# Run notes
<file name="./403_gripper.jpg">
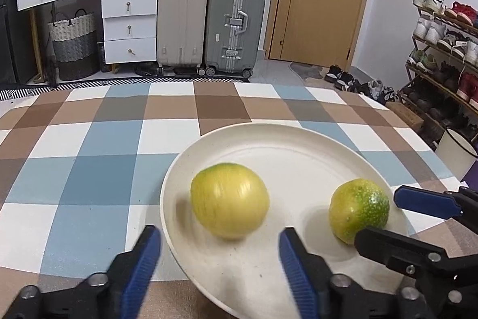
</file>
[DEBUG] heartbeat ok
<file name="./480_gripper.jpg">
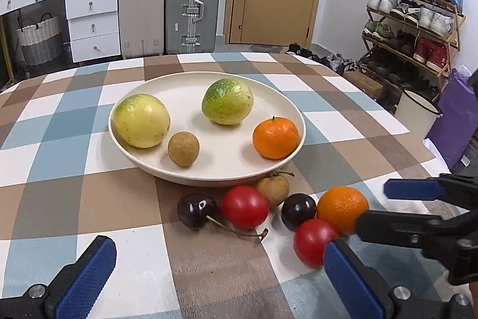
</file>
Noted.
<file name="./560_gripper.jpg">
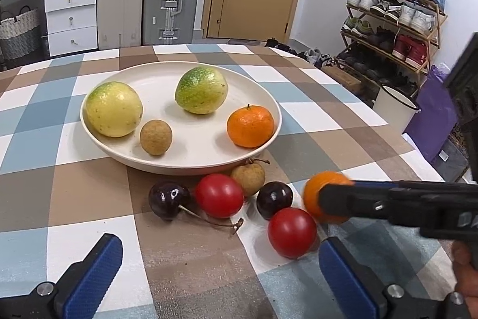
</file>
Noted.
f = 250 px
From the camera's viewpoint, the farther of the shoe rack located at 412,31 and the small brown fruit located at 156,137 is the shoe rack.
